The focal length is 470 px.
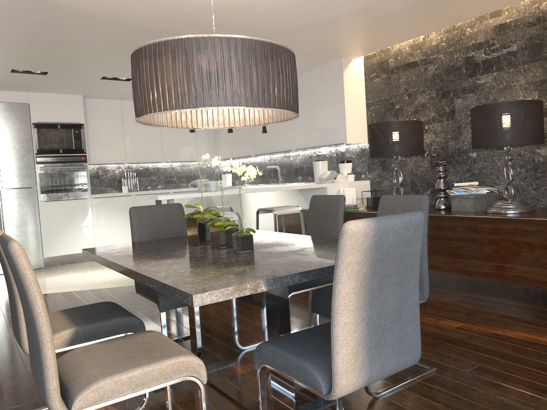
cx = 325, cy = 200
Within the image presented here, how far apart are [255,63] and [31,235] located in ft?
20.0

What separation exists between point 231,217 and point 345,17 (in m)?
2.56

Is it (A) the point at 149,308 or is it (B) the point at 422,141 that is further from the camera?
(B) the point at 422,141

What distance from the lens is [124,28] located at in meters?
4.17

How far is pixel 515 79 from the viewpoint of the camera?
4356 millimetres

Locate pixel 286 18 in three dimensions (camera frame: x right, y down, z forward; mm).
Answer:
(-339, -1605, 4144)

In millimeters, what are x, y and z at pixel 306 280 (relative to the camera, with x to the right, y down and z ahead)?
(-67, 290, 1712)

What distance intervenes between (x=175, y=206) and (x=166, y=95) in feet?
4.81

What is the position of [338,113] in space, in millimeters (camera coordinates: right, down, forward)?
(165, -1071, 5826)

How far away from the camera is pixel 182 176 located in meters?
8.58

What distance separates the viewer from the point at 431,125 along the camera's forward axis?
5159 millimetres

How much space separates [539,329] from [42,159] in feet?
21.9

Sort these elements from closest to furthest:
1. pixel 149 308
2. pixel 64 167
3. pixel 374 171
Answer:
1. pixel 149 308
2. pixel 374 171
3. pixel 64 167

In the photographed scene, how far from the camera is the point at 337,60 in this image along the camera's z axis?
5760 mm

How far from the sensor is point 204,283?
159cm

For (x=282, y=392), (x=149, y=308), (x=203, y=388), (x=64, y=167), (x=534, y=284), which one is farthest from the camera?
(x=64, y=167)

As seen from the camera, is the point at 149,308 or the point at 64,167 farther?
the point at 64,167

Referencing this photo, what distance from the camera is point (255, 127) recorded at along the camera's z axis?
7428 millimetres

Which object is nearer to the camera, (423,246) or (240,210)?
(423,246)

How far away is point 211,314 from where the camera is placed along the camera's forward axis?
2474 mm

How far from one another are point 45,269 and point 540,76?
6.65 meters

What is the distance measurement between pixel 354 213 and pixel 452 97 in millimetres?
1604

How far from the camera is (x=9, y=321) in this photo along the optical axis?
159 inches
